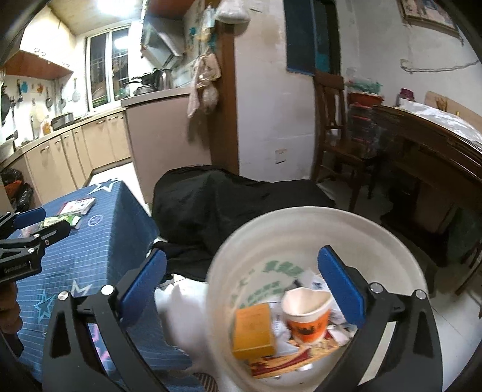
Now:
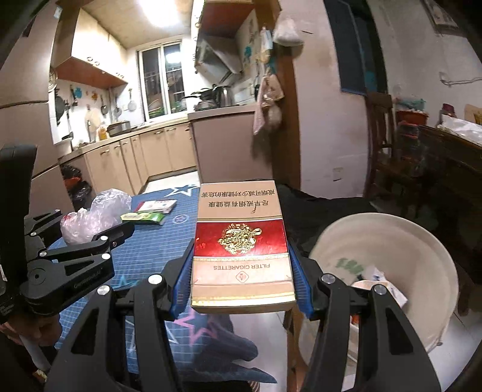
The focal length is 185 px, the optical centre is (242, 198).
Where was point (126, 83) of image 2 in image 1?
[71, 73]
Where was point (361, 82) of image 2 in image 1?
[310, 63]
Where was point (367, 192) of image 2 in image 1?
[315, 174]
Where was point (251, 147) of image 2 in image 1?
[187, 131]
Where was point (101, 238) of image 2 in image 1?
moved
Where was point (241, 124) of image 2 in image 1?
[176, 108]
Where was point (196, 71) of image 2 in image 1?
[142, 56]
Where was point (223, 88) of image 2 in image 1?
[162, 71]
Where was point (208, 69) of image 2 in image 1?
[153, 53]
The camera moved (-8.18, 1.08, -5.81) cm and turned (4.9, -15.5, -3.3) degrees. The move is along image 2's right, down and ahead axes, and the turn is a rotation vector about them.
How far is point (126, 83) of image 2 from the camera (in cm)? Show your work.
In image 1: (71, 73)
Lens distortion: too large to triangulate
Estimated depth ≈ 206.9 cm
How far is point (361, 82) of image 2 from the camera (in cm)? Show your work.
In image 1: (310, 63)
Lens distortion: too large to triangulate
Estimated depth ≈ 94.0 cm
